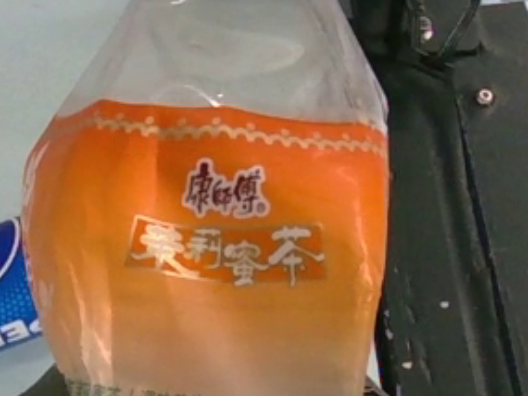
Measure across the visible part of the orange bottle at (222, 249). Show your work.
Real span ≈ 4.4 cm
Endpoints: (28, 249), (384, 249)
Span in the image = 384 − 28 = 356 px
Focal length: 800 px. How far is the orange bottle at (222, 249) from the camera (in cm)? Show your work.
Depth = focal length × real span / span in the image = 800 × 4.4 / 356 = 9.9 cm
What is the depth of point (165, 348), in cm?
9.1
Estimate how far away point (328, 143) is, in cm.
9.8
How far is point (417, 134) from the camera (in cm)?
44.6
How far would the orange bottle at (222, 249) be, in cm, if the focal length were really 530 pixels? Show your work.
Depth = focal length × real span / span in the image = 530 × 4.4 / 356 = 6.6 cm
